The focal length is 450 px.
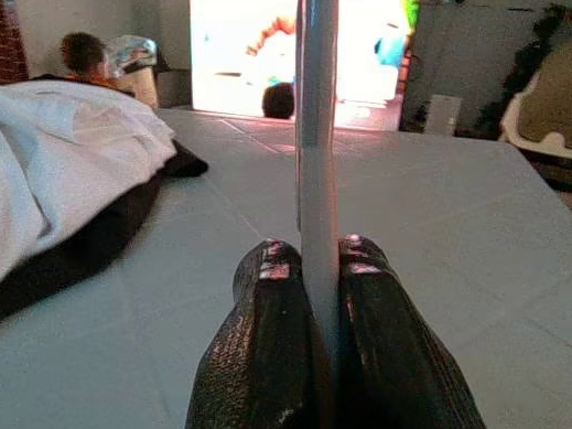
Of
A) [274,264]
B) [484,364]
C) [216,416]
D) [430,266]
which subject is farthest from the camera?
[430,266]

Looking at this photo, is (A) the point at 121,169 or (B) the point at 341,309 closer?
(B) the point at 341,309

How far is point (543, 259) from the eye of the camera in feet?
1.16

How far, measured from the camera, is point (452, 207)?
0.44 metres

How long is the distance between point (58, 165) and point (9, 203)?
0.05 m

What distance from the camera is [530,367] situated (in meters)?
0.24

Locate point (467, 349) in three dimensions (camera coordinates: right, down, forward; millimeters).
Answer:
(101, 75, 247)

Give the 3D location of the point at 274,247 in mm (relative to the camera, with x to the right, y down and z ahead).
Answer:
(-2, 6, 87)

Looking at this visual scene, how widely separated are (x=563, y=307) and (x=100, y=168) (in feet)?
1.10

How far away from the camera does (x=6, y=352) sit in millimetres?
216

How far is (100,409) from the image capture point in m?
0.19

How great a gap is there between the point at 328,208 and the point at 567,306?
11.09 inches

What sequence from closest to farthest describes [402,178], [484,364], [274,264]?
[274,264] < [484,364] < [402,178]

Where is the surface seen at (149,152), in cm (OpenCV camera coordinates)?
(-12.9, -5.8, 41.7)

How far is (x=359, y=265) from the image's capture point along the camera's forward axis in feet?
0.26

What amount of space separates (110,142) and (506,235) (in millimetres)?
344

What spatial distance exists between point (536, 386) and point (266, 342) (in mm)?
218

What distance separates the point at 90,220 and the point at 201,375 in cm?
26.9

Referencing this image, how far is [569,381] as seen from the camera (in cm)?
23.1

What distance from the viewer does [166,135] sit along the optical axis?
46.7 centimetres

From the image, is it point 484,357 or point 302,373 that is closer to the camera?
point 302,373

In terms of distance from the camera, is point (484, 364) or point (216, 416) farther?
point (484, 364)

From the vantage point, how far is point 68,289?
266 millimetres
